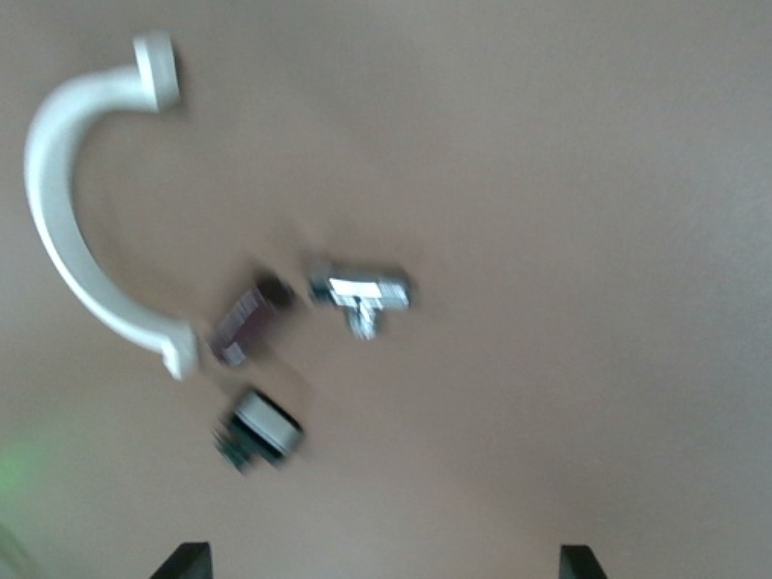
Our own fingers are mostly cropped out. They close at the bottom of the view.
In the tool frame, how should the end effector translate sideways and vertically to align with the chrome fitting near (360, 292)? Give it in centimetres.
Left 2.6 centimetres and up 8.2 centimetres.
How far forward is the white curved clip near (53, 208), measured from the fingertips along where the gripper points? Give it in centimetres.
Around 21.0 centimetres.
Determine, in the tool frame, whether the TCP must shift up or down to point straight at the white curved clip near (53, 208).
Up.
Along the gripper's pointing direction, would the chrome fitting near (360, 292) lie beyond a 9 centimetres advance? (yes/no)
Yes.
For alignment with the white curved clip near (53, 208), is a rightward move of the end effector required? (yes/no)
No.
